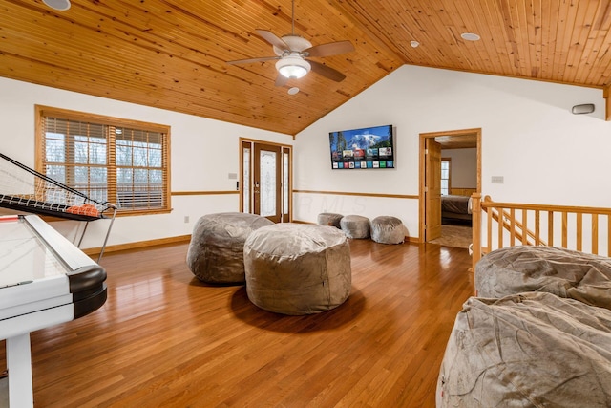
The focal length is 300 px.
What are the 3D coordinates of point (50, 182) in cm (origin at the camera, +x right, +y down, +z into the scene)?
(-363, -30, 420)

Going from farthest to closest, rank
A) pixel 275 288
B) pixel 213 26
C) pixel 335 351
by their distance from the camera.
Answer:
1. pixel 213 26
2. pixel 275 288
3. pixel 335 351

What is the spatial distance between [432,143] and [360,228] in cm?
224

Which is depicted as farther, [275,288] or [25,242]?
[275,288]

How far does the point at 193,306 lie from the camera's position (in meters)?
2.83

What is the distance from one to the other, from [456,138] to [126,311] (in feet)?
24.1

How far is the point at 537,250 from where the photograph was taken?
6.52 feet

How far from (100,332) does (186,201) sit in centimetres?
377

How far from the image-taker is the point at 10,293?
2.60 ft

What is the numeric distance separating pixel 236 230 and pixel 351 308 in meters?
1.53

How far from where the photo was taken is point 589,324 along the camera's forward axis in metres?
1.03

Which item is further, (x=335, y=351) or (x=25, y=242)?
(x=335, y=351)

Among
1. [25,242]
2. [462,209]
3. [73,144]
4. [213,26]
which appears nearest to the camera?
[25,242]

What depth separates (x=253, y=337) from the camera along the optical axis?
2271 millimetres

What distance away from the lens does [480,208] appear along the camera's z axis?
3379 mm

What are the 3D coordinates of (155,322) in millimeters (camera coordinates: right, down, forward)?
(-1275, 1004, 2508)

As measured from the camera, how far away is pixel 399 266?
13.8 ft

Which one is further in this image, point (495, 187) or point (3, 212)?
point (495, 187)

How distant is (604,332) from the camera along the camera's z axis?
96 centimetres

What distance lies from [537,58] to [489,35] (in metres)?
0.87

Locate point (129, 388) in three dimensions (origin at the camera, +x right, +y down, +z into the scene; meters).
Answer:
(-1.02, 1.06, 1.71)

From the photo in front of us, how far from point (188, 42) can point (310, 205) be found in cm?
468

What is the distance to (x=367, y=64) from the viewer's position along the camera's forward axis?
550 cm
